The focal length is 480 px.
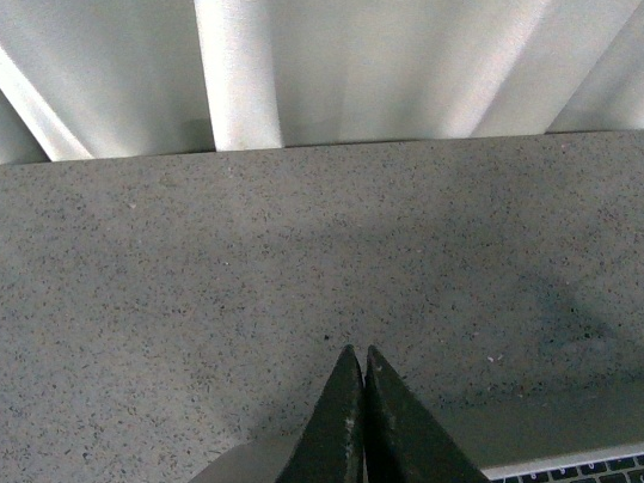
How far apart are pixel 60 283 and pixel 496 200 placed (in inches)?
13.07

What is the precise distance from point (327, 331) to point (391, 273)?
0.212 feet

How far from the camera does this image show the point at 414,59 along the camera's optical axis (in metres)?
0.361

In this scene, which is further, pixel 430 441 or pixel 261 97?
pixel 261 97

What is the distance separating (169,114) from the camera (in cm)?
37.5

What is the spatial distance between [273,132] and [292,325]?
14.9 cm

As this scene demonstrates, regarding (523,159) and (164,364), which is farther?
(523,159)

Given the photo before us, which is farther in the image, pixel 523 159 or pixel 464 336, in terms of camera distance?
pixel 523 159

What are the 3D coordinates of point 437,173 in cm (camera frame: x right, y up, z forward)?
(9.4, 5.4, 39.2)

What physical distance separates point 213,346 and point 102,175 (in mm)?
166

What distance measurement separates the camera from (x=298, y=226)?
359mm

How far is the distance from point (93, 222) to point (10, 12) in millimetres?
149

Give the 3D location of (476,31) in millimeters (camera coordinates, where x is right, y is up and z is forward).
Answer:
(106, 144, 337)

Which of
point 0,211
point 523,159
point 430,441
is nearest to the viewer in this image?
point 430,441

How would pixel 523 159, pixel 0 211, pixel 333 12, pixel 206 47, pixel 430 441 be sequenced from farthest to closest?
pixel 523 159 → pixel 0 211 → pixel 333 12 → pixel 206 47 → pixel 430 441

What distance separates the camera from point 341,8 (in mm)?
312

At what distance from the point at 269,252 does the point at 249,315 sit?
4.9 centimetres

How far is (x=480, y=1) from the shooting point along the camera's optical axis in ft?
1.046

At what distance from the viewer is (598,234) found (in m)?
0.376

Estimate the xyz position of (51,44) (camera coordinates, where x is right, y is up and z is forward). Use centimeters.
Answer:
(-15.2, 11.1, 26.7)

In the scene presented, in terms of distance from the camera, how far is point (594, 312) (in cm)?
34.4

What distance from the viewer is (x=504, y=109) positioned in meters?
0.382

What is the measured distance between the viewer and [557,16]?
11.81 inches
